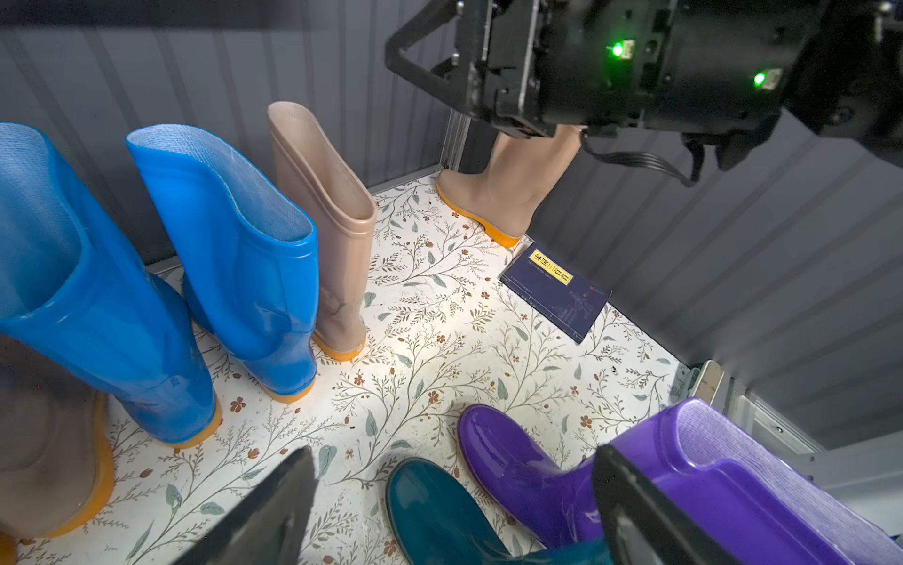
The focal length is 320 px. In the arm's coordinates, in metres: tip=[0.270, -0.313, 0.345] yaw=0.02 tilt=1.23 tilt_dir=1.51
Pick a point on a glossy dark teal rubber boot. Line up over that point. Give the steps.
Glossy dark teal rubber boot: at (443, 530)
Where the gripper would land: (379, 557)
Error right in the image ≈ 0.055 m
Error up in the image ≈ 0.015 m
Image right, in the arm's axes = (cos(yaw), sin(yaw)) = (cos(0.02), sin(0.02)) = (1.000, 0.020)
Image up, in the arm's axes = (-sin(yaw), cos(yaw)) = (-0.020, 1.000)
Move = error right × image right + error up × image up = 0.055 × (1.000, 0.020) + 0.015 × (-0.020, 1.000) = (0.055, 0.016) m
Goal = tip + move = (0.270, -0.313) + (0.055, 0.016) = (0.325, -0.297) m
Distance to move = √(0.055² + 0.016²) = 0.057 m
Lined up before moving (within 0.02 m)? 0.057 ≥ 0.02, so no
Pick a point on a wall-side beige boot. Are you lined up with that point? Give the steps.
Wall-side beige boot: at (315, 177)
Where the gripper would land: (379, 557)
Error right in the image ≈ -0.100 m
Error up in the image ≈ 0.204 m
Image right, in the arm's axes = (cos(yaw), sin(yaw)) = (cos(0.02), sin(0.02)) = (1.000, 0.020)
Image up, in the arm's axes = (-sin(yaw), cos(yaw)) = (-0.020, 1.000)
Move = error right × image right + error up × image up = -0.100 × (1.000, 0.020) + 0.204 × (-0.020, 1.000) = (-0.104, 0.202) m
Goal = tip + move = (0.270, -0.313) + (-0.104, 0.202) = (0.166, -0.111) m
Distance to move = √((-0.104)² + 0.202²) = 0.227 m
Lined up (within 0.02 m)? 0.227 ≥ 0.02, so no
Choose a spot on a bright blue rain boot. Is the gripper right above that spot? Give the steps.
Bright blue rain boot: at (242, 236)
Where the gripper would land: (379, 557)
Error right in the image ≈ -0.131 m
Error up in the image ≈ 0.142 m
Image right, in the arm's axes = (cos(yaw), sin(yaw)) = (cos(0.02), sin(0.02)) = (1.000, 0.020)
Image up, in the arm's axes = (-sin(yaw), cos(yaw)) = (-0.020, 1.000)
Move = error right × image right + error up × image up = -0.131 × (1.000, 0.020) + 0.142 × (-0.020, 1.000) = (-0.134, 0.139) m
Goal = tip + move = (0.270, -0.313) + (-0.134, 0.139) = (0.136, -0.174) m
Distance to move = √((-0.134)² + 0.139²) = 0.193 m
Lined up (within 0.02 m)? 0.193 ≥ 0.02, so no
